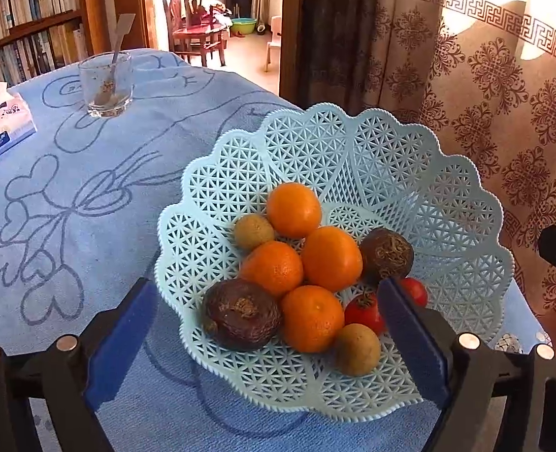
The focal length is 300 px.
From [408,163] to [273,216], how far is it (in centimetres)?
11.2

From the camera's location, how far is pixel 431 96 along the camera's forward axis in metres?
0.564

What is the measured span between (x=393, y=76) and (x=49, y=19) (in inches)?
51.08

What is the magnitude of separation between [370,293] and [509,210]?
59.1 centimetres

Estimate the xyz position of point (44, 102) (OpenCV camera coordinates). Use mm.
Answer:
(-378, -190, 350)

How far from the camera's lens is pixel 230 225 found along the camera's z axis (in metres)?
0.212

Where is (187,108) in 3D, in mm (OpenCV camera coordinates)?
(-109, -141, 336)

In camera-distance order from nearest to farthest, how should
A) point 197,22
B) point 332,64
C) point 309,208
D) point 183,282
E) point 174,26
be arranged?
point 183,282 < point 309,208 < point 332,64 < point 174,26 < point 197,22

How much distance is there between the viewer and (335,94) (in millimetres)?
1009

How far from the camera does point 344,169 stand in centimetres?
23.7

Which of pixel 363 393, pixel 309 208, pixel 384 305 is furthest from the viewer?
pixel 309 208

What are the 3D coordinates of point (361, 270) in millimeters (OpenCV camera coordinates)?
(50, 27, 177)

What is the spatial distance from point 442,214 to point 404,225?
0.102 ft

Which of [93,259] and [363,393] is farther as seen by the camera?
[93,259]

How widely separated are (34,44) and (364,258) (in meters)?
1.472

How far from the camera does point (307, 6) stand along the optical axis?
818 millimetres

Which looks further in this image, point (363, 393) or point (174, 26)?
point (174, 26)

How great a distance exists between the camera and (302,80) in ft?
3.322

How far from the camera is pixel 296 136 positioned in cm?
23.1

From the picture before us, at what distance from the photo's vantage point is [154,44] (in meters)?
1.259

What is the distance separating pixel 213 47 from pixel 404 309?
9.154 feet

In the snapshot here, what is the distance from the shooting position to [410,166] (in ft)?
0.702

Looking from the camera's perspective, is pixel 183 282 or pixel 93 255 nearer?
pixel 183 282
